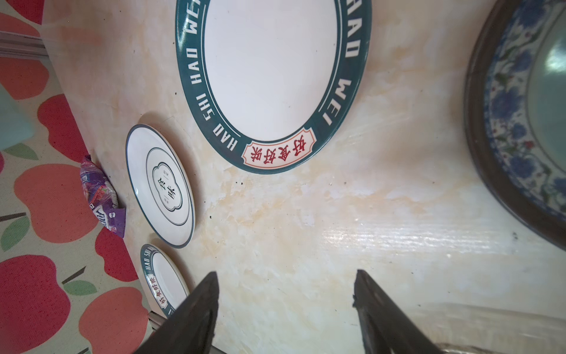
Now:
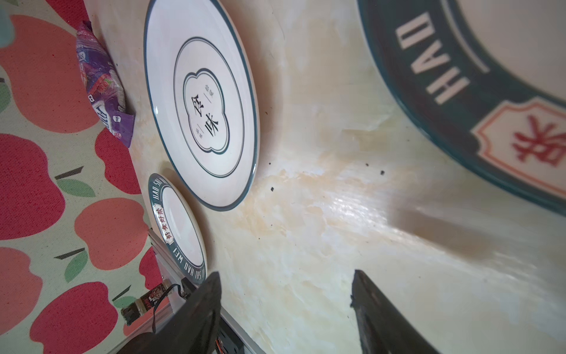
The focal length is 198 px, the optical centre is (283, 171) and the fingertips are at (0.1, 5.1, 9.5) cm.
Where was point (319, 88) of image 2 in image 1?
[209, 155]
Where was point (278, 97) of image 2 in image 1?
[197, 165]
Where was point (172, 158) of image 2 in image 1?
[153, 225]
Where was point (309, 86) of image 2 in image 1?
[206, 155]
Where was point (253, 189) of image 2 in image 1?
[202, 222]
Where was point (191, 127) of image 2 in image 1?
[161, 199]
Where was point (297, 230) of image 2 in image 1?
[229, 236]
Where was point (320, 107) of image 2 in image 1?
[213, 163]
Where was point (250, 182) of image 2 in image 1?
[193, 215]
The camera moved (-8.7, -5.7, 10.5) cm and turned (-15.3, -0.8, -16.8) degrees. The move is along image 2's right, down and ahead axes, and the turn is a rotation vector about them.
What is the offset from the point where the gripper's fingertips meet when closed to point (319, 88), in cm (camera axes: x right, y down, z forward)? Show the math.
Match in image 1: (209, 155)
Lens distortion: small
Corrected for the turn = (209, 155) rotated by (15.3, 0.8, 16.8) degrees = (223, 78)
Parallax in x = 223 − 319 = -96 px
Pixels from centre = 223 − 283 = -60 px
Depth = (focal length × move right − pixels from centre × move ahead) / parallax = (198 × (-8.7) − (-60) × 10.5) / (-96) = (-1722.6 − (-630)) / (-96) = -1092.6 / (-96) = 11.4 cm
Right of the camera ≈ 2.1 cm
Down from the camera ≈ -4.5 cm
From the fingertips = (right, down, depth) − fingertips = (2.1, -4.5, 11.4) − (0.1, 5.1, 9.5) = (2.0, -9.6, 1.9) cm
Between the fingers? no
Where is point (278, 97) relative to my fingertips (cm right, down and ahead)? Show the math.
Match in image 1: (197, 165)
Lens distortion: small
Corrected for the turn = (197, 165) rotated by (15.3, 0.8, 16.8) degrees = (209, 85)
Parallax in x = 209 − 278 = -69 px
Pixels from centre = 209 − 283 = -74 px
Depth = (focal length × move right − pixels from centre × move ahead) / parallax = (198 × (-8.7) − (-74) × 10.5) / (-69) = (-1722.6 − (-777)) / (-69) = -945.6 / (-69) = 13.7 cm
Right of the camera ≈ -0.4 cm
Down from the camera ≈ -4.8 cm
From the fingertips = (right, down, depth) − fingertips = (-0.4, -4.8, 13.7) − (0.1, 5.1, 9.5) = (-0.5, -9.9, 4.2) cm
Between the fingers? no
